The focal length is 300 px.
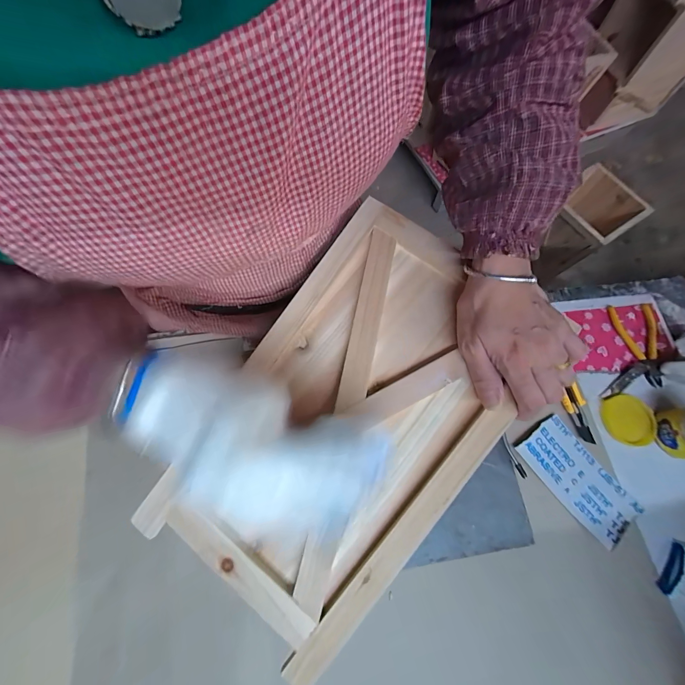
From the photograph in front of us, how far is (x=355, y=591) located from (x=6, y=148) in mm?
332

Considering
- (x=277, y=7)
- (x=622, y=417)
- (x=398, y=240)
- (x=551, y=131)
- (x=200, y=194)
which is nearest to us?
(x=277, y=7)

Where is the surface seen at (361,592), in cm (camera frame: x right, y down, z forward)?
(1.5, 19.9, 23.7)

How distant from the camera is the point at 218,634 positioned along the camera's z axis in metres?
0.413

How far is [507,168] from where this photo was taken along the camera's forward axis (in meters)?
0.214

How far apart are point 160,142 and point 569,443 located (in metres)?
0.620

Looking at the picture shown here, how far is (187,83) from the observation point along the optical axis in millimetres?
124

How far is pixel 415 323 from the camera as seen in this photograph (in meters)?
0.289

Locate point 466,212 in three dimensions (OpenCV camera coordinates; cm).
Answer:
(10.1, -10.6, 24.2)

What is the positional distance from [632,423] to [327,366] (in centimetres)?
54.6

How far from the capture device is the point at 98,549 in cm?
42.1

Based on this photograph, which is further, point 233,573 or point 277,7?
point 233,573

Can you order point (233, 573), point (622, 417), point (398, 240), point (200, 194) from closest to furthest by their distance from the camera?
1. point (200, 194)
2. point (233, 573)
3. point (398, 240)
4. point (622, 417)

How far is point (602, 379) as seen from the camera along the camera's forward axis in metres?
0.507

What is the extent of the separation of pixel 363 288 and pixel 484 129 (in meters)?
0.155

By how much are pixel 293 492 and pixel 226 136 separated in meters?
0.254

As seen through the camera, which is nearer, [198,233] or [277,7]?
[277,7]

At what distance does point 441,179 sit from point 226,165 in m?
1.439

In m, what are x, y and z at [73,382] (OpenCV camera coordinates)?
(-0.149, 0.022, 0.166)

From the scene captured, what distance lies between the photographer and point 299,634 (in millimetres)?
236

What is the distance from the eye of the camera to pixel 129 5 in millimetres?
109

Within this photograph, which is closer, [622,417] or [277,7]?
[277,7]

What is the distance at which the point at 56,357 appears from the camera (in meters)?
0.161
